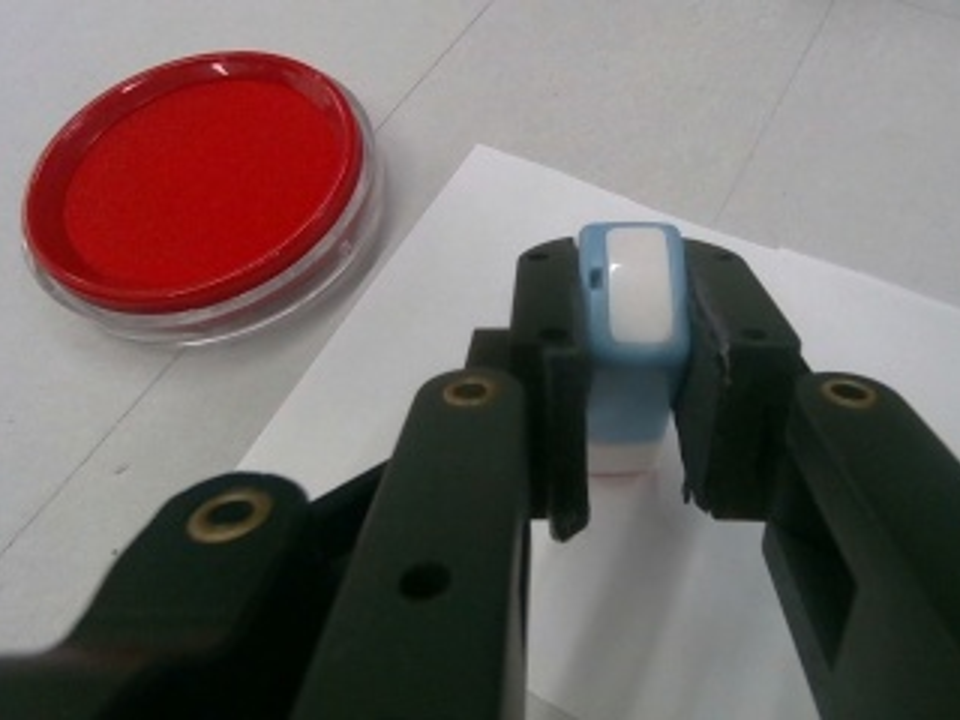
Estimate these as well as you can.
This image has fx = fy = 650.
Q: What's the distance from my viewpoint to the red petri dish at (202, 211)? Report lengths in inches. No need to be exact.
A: Approx. 6 inches
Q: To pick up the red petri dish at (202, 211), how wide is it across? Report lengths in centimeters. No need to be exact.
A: Approx. 8 centimeters
